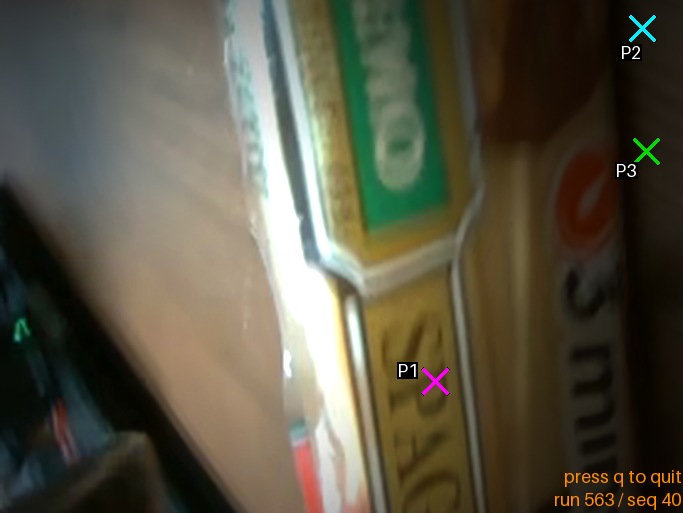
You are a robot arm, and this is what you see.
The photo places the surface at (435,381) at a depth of 119mm.
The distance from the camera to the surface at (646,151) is 125mm.
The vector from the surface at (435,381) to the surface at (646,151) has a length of 51mm.
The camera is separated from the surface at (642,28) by 118mm.
